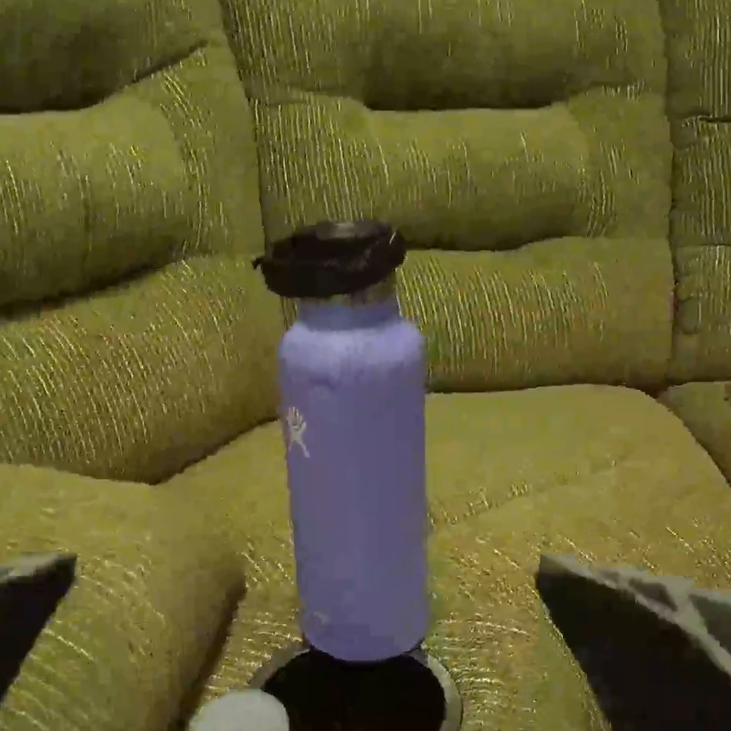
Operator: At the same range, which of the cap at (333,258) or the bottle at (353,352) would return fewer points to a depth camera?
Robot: the cap
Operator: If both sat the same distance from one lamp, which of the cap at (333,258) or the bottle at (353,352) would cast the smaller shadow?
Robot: the cap
